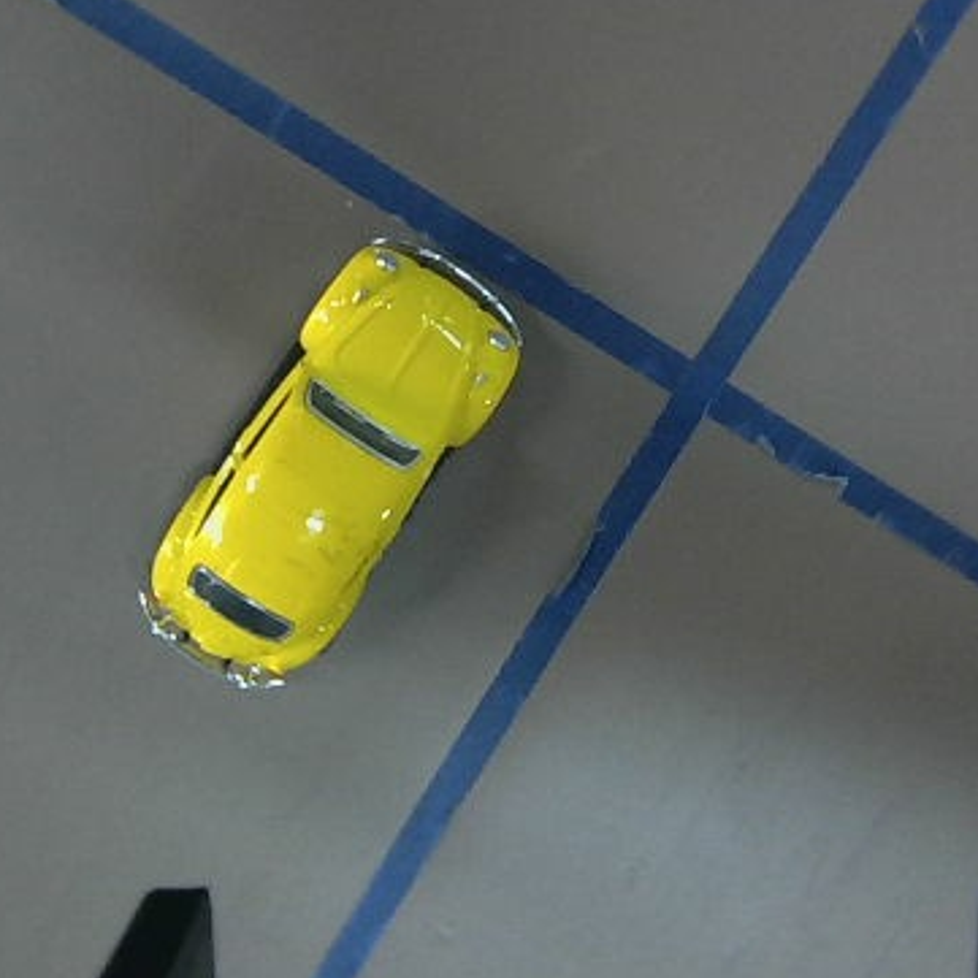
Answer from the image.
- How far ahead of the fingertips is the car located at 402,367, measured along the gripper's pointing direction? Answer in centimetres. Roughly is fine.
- Approximately 12 cm
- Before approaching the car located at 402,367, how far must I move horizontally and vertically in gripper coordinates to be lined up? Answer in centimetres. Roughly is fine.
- Left 3 cm, up 7 cm
